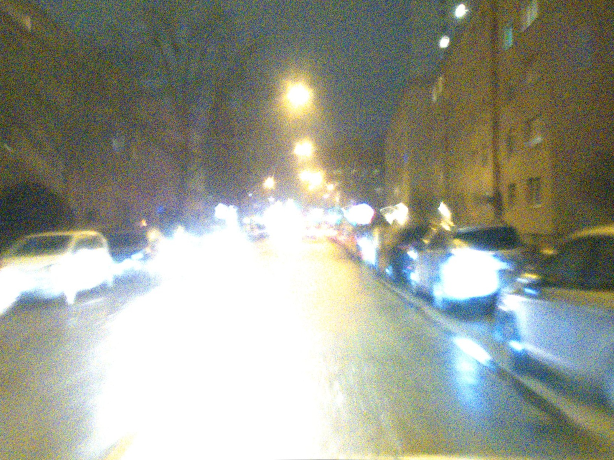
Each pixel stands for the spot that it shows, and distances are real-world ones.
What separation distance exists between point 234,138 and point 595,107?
31084mm

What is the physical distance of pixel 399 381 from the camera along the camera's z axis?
641 centimetres

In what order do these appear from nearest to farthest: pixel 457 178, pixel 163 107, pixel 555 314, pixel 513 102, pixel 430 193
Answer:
pixel 555 314
pixel 163 107
pixel 513 102
pixel 457 178
pixel 430 193

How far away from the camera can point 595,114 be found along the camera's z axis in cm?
2661

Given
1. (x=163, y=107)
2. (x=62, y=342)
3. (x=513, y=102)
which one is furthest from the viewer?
(x=513, y=102)

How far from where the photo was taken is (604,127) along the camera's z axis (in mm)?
26622

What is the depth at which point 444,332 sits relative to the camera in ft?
34.9

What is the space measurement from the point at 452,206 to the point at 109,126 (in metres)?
23.3

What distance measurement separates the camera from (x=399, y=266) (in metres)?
15.9

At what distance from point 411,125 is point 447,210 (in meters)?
24.7

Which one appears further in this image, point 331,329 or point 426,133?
point 426,133

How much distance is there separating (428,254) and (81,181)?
4225cm

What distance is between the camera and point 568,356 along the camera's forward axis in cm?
555

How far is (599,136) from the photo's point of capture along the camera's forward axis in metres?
26.6

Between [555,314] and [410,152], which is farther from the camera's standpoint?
[410,152]

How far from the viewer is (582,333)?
16.9 feet

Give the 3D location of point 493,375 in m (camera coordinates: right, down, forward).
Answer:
(3.25, 2.41, 10.72)

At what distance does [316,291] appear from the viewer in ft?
48.9

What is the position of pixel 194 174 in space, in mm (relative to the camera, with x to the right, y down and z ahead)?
(-9170, -4285, 50695)

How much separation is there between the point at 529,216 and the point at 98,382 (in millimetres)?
27370

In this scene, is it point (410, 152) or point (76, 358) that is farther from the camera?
point (410, 152)

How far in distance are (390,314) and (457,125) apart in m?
41.5

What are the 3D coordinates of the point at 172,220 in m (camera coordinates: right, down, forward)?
(-12.23, -0.79, 56.82)
